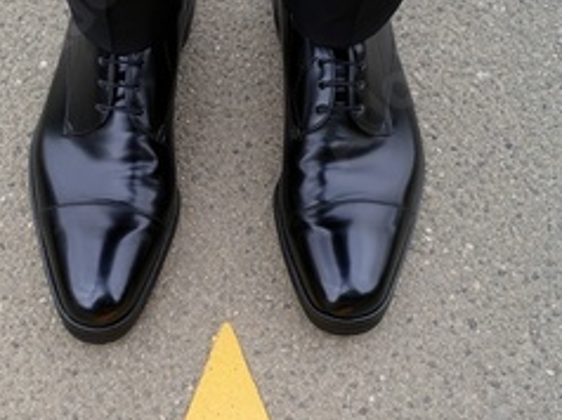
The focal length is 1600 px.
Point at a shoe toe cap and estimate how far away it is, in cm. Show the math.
Pixel: (102, 263)
Opposite edges: (88, 336), (112, 204)
Span in pixels = √((112 − 88)² + (336 − 204)²) = 134 px
Real span ≈ 8.6 cm
Distance = focal length × real span / span in pixels = 1600 × 8.6 / 134 = 102.7 cm
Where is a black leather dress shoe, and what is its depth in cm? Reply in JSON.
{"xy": [107, 178], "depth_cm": 103.1}
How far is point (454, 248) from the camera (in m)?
1.085
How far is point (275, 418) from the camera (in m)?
1.025
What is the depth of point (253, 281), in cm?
106.8
